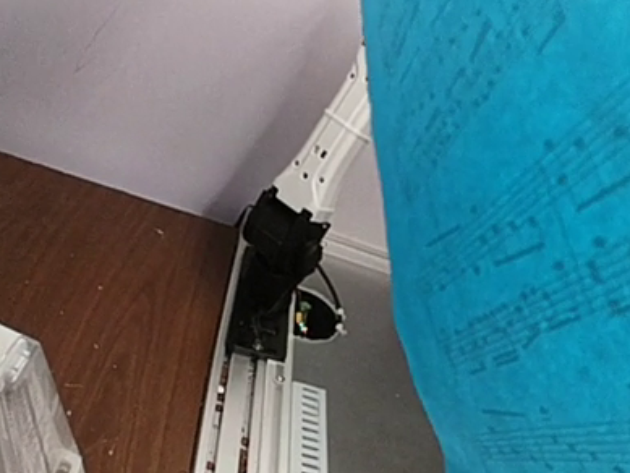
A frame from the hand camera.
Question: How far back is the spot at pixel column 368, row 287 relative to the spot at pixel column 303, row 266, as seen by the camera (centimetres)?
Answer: Approximately 20.1 centimetres.

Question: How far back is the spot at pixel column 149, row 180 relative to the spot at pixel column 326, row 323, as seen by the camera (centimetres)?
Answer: Approximately 13.1 centimetres.

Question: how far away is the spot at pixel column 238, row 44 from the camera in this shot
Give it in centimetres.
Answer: The spot at pixel column 238, row 44 sits about 71.6 centimetres away.

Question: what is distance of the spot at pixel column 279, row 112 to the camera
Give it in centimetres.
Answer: It's roughly 76.8 centimetres from the lens.

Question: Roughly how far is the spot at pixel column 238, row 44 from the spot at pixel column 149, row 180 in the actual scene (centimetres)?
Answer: Looks like 25.2 centimetres.

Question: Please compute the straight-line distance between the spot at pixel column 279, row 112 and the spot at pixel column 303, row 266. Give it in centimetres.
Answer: Around 27.6 centimetres.

